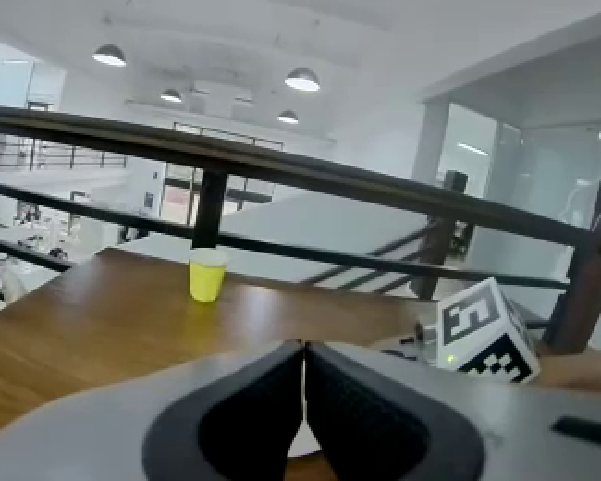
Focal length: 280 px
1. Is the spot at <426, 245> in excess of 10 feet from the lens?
no
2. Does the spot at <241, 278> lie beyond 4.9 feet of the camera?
no
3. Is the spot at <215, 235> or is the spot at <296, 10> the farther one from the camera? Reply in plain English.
Probably the spot at <296, 10>.
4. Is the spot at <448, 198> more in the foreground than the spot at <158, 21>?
yes
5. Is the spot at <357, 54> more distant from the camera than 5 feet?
yes
